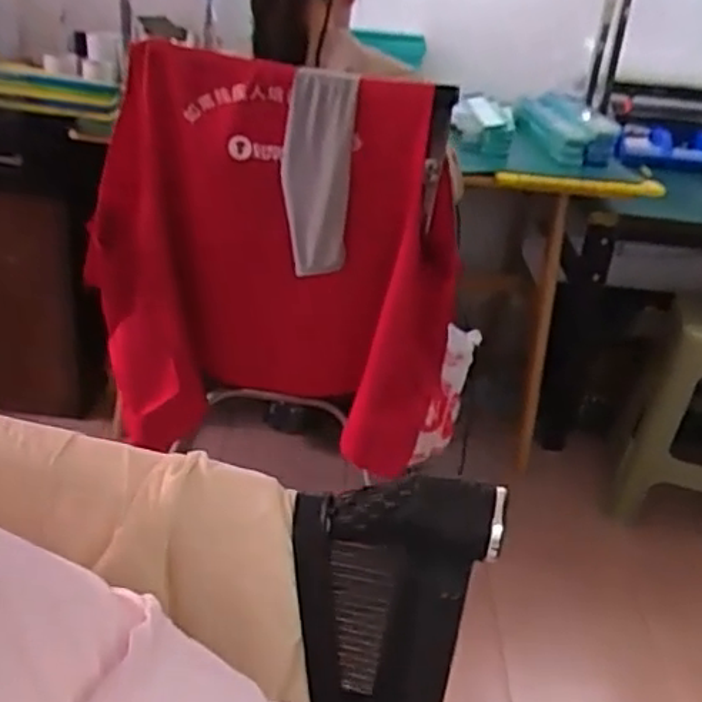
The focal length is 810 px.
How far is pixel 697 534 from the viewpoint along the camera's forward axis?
5.736 ft

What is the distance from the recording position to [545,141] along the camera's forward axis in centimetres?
208.0

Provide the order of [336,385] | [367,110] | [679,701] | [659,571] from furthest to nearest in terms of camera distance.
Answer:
1. [659,571]
2. [679,701]
3. [336,385]
4. [367,110]

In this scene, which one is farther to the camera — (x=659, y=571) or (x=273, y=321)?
(x=659, y=571)

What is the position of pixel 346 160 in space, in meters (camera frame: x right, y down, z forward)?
(-0.008, -0.297, 1.258)

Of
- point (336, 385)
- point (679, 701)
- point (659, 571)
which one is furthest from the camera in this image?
point (659, 571)

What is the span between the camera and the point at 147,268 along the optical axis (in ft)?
4.12

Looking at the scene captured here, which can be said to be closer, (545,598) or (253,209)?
(253,209)

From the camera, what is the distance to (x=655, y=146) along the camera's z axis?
89.69 inches

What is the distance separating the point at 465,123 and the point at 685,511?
3.707 feet

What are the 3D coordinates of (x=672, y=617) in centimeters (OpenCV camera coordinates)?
(64.7, 53.5, 162.2)

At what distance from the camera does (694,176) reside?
92.14 inches

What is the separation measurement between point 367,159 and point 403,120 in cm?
7.9

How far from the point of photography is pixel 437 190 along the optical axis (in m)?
1.29

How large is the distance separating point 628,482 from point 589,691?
0.47m

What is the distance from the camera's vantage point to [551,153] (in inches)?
79.80

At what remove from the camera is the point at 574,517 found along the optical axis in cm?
183.6

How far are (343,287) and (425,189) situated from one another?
0.667 ft

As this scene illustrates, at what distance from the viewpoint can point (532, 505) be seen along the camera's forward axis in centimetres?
186.4

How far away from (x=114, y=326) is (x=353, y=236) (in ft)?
1.35

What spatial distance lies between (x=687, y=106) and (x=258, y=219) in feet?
5.38

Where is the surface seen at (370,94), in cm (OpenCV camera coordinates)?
(2.8, -37.5, 118.5)

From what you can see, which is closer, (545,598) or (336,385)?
(336,385)
